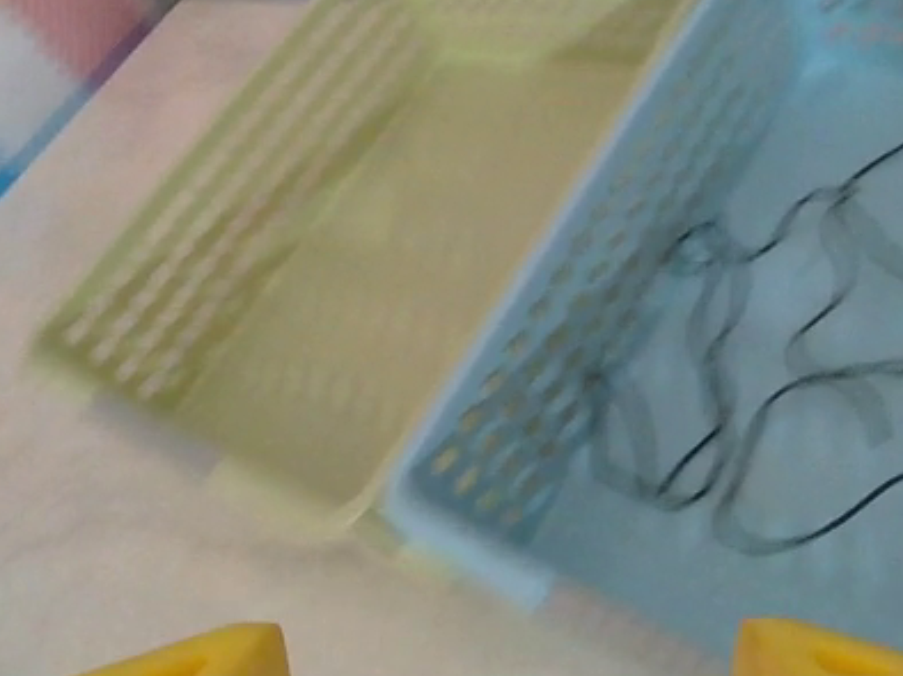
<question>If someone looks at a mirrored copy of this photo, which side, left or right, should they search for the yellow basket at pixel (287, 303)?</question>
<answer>Right</answer>
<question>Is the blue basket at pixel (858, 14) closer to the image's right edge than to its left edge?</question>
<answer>Yes</answer>
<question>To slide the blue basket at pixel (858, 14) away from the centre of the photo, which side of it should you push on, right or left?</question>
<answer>Left</answer>
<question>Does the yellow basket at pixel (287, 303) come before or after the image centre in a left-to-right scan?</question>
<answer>Before</answer>
